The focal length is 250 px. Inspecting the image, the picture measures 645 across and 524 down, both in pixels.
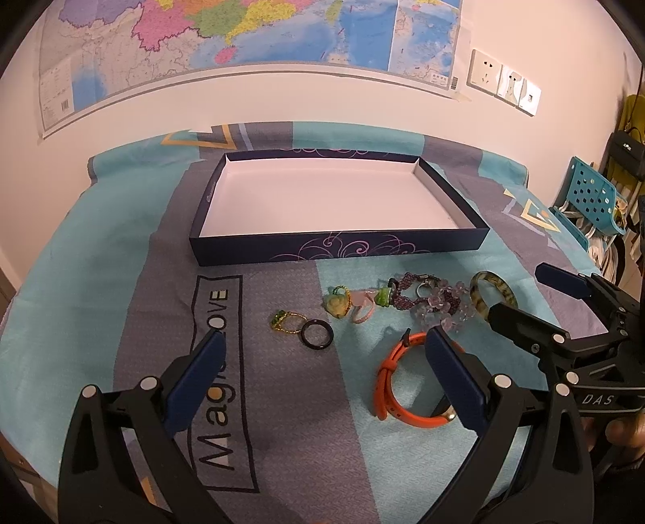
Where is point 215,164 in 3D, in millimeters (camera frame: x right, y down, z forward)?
(-167, -147, 334)

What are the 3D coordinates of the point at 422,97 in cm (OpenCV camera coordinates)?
(18.8, -31.2, 37.2)

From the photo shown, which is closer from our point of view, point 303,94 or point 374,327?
point 374,327

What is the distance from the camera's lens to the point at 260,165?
0.318 metres

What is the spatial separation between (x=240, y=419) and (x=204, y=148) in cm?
41.5

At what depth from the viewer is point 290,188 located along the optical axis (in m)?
0.294

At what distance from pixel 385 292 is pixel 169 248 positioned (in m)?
0.202

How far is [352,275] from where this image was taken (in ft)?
0.682

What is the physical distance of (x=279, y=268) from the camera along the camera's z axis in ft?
0.675

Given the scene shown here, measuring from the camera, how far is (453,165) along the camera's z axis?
0.457 metres

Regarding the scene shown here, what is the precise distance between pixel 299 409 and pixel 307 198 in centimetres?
22.3

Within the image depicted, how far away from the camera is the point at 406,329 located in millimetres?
174

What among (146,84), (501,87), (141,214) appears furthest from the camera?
(501,87)

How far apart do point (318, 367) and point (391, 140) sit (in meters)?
0.416

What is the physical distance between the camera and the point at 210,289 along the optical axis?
182 millimetres

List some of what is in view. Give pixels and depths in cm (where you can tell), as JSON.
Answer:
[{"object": "shallow dark-blue box", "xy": [343, 246], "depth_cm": 20.8}, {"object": "counter", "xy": [368, 317], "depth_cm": 17.9}, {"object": "black ring", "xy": [317, 334]}, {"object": "orange wristband", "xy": [397, 382], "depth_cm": 14.4}, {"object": "green stone", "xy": [279, 318], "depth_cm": 16.8}]

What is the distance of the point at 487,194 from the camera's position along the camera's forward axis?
0.360m

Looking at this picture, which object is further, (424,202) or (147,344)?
(424,202)
